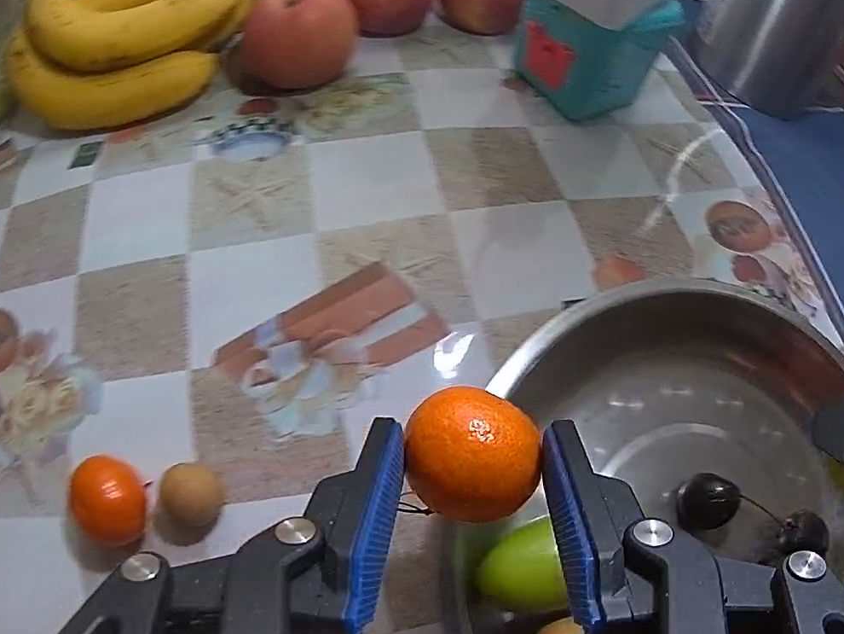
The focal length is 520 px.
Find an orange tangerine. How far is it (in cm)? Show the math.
Location: (474, 453)
Opposite edges: (472, 386), (472, 524)
Apparent span = 524 - 386 = 138 px
Actual span ~ 3.2 cm
Depth = focal length * actual span / apparent span = 520 * 3.2 / 138 = 12.1 cm
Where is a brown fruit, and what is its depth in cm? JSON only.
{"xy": [191, 491], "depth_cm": 16.7}
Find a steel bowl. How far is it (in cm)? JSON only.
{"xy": [671, 317], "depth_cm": 23.1}
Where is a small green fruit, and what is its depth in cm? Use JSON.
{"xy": [522, 564], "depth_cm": 16.3}
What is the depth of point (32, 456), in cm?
17.4
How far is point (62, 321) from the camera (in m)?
0.21
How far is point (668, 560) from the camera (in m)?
0.07
